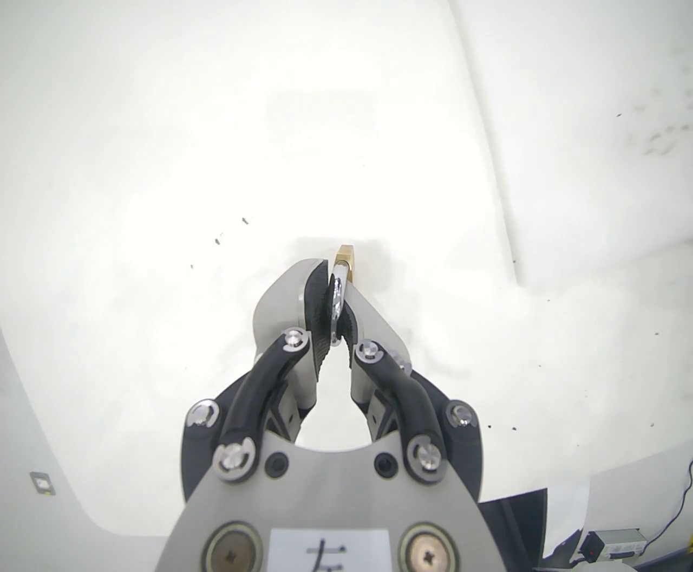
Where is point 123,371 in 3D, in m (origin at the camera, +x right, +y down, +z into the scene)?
(-0.167, 0.067, 0.195)

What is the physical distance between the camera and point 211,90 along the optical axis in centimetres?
15.4

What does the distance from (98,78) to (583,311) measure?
14.41 inches

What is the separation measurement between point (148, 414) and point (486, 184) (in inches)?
11.85

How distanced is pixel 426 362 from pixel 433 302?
0.045 meters

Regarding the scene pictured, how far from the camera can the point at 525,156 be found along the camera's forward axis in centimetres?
15.4

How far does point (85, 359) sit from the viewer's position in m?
0.194

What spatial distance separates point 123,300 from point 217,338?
2.95 inches

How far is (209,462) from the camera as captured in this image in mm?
62

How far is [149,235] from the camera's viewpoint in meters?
0.173

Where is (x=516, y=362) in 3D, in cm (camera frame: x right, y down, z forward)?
(12.9, 5.5, 18.2)

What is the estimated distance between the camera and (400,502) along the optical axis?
54mm

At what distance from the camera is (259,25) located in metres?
0.146

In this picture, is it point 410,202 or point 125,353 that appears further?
point 125,353

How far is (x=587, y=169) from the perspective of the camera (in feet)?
0.503

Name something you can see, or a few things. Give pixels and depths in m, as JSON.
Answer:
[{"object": "brass lock", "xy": [344, 260], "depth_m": 0.136}]

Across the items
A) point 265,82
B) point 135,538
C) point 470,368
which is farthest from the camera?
point 135,538

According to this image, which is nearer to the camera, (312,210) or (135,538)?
(312,210)
